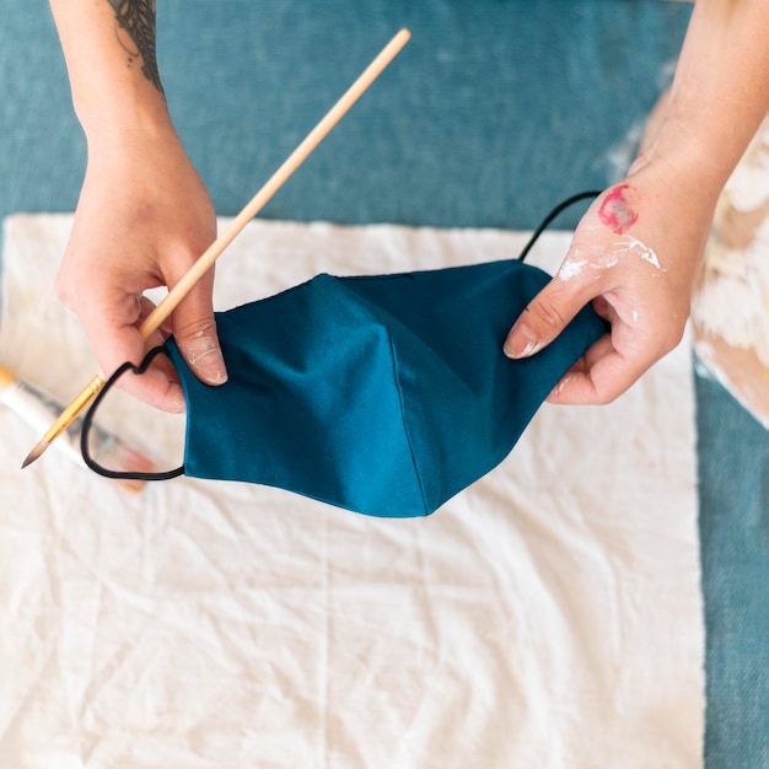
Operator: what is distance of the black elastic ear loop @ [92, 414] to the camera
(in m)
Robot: ~0.538 meters
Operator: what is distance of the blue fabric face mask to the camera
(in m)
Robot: ~0.571 meters
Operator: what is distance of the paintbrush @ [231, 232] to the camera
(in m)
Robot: ~0.533 meters
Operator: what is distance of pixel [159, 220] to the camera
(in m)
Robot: ~0.566 meters
